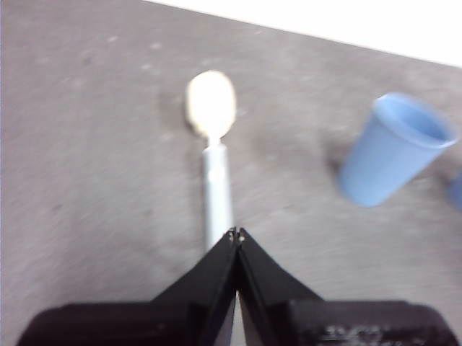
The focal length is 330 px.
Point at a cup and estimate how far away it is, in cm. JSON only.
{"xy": [405, 135], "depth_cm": 30.8}
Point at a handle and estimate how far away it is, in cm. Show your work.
Position in the image: (219, 208)
Edge pixels: (205, 196), (230, 195)
Size in the image = sqrt((230 - 205)^2 + (196 - 195)^2) = 25 px
Actual size ≈ 2.5 cm
Distance = focal length * actual size / size in the image = 330 * 2.5 / 25 = 33.0 cm
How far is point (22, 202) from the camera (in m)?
0.265
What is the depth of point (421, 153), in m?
0.312
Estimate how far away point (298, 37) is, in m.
0.748
